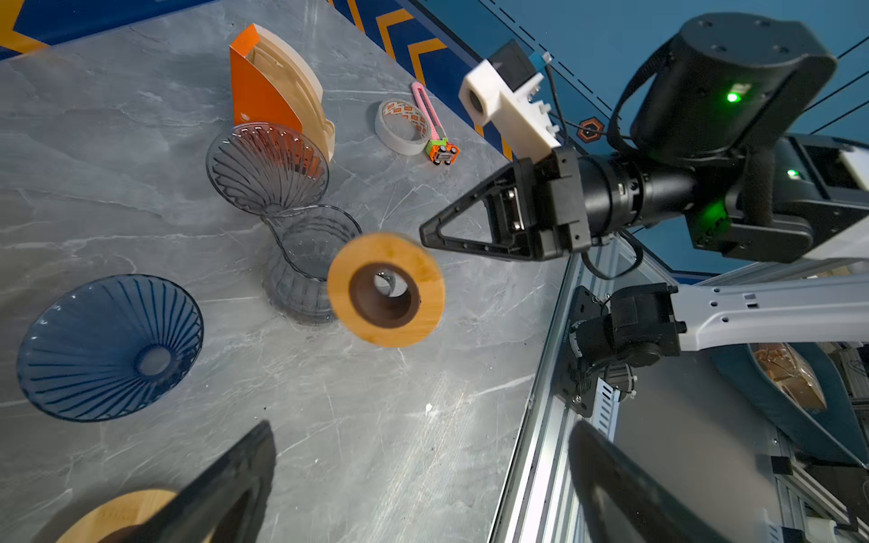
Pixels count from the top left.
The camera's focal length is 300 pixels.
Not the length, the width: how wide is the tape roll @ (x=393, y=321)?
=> 8.4 cm
